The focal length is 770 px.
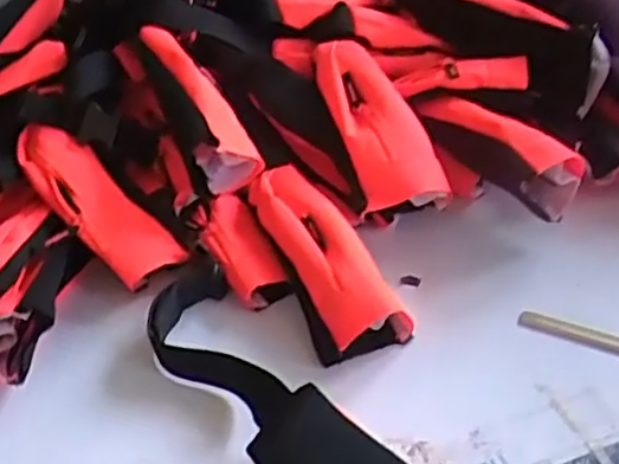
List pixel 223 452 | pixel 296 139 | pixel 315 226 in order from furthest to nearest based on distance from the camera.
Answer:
1. pixel 296 139
2. pixel 315 226
3. pixel 223 452

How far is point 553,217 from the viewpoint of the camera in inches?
30.12

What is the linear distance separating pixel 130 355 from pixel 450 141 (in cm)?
38.7

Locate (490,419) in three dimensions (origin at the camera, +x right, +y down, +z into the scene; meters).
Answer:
(0.149, 0.154, 0.628)

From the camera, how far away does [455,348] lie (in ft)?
2.246

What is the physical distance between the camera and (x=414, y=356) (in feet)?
2.220

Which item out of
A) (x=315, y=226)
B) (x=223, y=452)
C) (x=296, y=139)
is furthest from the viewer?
(x=296, y=139)

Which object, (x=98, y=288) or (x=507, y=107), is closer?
(x=98, y=288)

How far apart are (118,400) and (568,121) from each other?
56.4 cm

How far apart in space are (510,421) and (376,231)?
0.808 feet

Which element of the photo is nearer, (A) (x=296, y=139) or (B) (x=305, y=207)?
(B) (x=305, y=207)

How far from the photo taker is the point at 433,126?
815mm

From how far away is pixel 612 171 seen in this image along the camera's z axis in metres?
0.831

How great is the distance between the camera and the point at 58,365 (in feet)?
2.258

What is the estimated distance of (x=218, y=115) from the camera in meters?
0.738

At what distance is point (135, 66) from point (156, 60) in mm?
39

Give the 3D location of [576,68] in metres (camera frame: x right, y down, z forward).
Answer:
(0.287, -0.176, 0.816)

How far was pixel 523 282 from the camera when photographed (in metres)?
0.748

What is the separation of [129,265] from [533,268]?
0.396 m

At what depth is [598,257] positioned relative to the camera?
76.7cm

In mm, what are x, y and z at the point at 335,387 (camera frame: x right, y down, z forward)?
(22, 132, 649)

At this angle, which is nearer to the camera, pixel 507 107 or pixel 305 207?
pixel 305 207

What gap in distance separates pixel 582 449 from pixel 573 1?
565 millimetres
